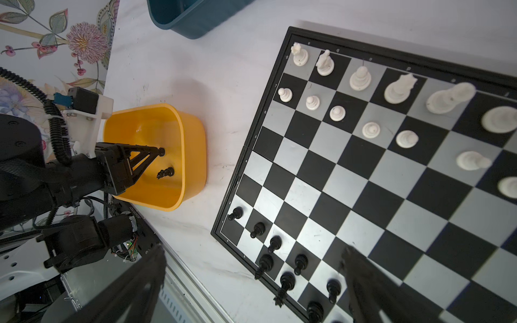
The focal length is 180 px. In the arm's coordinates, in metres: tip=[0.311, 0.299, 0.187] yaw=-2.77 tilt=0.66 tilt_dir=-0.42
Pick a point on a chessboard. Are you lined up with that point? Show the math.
Chessboard: at (377, 162)
Where the gripper would land if lowered vertically: (307, 193)
Offset right in the picture ≈ 0.073 m
Offset up in the picture ≈ 0.039 m
Picture right, in the arm's axes = (cos(yaw), sin(yaw)) = (cos(-2.77), sin(-2.77)) = (-0.932, -0.363)
Picture up, in the arm's axes = (-sin(yaw), cos(yaw)) = (0.363, -0.932)
Move = offset right * picture right + offset up * picture up = 0.073 * (-0.932, -0.363) + 0.039 * (0.363, -0.932) = (-0.054, -0.063) m
New position = tip + move = (0.311, 0.299) + (-0.054, -0.063) = (0.257, 0.236) m
Length of the move = sqrt((-0.054)^2 + (-0.063)^2) = 0.083 m
Lined up (within 0.02 m)? 0.083 >= 0.02, so no
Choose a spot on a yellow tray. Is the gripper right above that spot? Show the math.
Yellow tray: at (157, 126)
Where the gripper would land if lowered vertically: (307, 193)
Offset right in the picture ≈ -0.321 m
Offset up in the picture ≈ 0.099 m
Picture right, in the arm's axes = (cos(yaw), sin(yaw)) = (cos(-2.77), sin(-2.77)) = (-0.932, -0.363)
Picture up, in the arm's axes = (-sin(yaw), cos(yaw)) = (0.363, -0.932)
Move = offset right * picture right + offset up * picture up = -0.321 * (-0.932, -0.363) + 0.099 * (0.363, -0.932) = (0.335, 0.024) m
New position = tip + move = (0.311, 0.299) + (0.335, 0.024) = (0.646, 0.323) m
Length of the move = sqrt(0.335^2 + 0.024^2) = 0.336 m
Lined up (within 0.02 m)? 0.336 >= 0.02, so no
